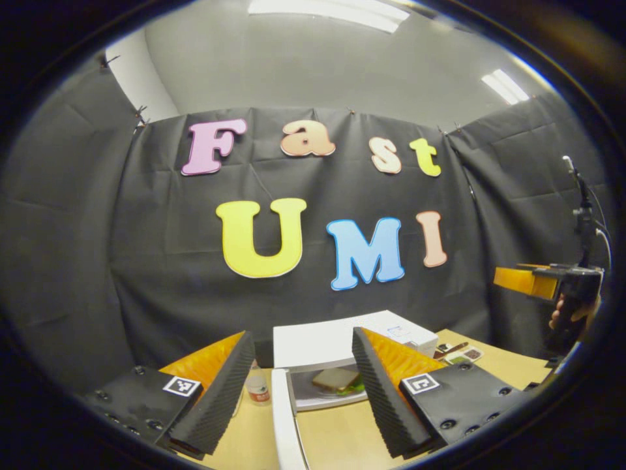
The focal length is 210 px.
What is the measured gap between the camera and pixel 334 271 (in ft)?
2.708

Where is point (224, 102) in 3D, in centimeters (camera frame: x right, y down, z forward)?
(-103.8, -183.5, 187.5)

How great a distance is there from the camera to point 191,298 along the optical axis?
2.141 ft

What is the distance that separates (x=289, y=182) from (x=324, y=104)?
1.978 metres

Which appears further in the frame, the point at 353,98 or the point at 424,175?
the point at 353,98

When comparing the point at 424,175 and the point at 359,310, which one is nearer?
the point at 359,310

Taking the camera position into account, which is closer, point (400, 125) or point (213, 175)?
point (213, 175)

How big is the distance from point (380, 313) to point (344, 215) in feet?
1.555

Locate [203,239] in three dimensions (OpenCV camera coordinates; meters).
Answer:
(-0.419, 0.017, 0.718)

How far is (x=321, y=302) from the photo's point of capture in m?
0.787

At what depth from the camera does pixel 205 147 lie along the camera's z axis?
81.1 centimetres

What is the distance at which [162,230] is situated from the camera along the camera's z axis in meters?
0.673

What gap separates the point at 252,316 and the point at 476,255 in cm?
127.0

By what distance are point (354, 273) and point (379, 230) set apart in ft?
0.819

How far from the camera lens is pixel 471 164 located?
1021 millimetres

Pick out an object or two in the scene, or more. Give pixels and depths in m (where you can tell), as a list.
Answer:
- tabletop (342, 437)
- sandwich (336, 379): 0.524 m

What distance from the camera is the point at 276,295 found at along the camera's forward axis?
74.7 cm

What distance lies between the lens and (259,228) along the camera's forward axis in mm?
796
